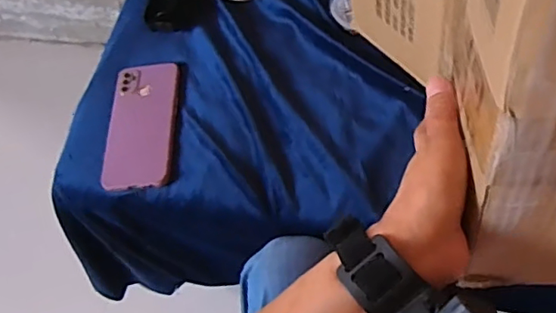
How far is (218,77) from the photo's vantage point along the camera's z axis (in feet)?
2.078

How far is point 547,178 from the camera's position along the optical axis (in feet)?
0.961

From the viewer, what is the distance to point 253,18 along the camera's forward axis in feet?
2.189

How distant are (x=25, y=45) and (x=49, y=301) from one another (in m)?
0.815

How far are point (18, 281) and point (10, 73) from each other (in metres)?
0.649

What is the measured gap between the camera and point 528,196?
1.002ft

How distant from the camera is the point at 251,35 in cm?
65.4

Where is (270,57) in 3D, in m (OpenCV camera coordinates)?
(-0.009, -0.113, 0.635)

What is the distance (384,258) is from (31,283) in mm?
1643

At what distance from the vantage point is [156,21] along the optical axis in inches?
26.44

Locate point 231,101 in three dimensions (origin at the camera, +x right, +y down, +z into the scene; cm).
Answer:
(-5.1, -6.0, 61.2)

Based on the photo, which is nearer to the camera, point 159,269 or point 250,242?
point 250,242

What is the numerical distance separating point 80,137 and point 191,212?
17.9 centimetres

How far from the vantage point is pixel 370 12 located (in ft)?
1.794

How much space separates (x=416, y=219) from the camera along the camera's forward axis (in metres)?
0.317

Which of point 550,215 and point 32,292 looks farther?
point 32,292

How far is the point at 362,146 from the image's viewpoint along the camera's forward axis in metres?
0.576

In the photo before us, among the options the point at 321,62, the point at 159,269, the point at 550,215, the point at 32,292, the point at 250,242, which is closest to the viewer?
the point at 550,215

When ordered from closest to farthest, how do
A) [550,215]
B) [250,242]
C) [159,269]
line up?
[550,215] → [250,242] → [159,269]

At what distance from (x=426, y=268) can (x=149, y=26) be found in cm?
48.4

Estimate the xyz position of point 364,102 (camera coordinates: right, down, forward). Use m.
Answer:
(0.092, -0.057, 0.596)

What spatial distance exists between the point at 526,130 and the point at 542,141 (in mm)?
11

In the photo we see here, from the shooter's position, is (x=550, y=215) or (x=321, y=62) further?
(x=321, y=62)
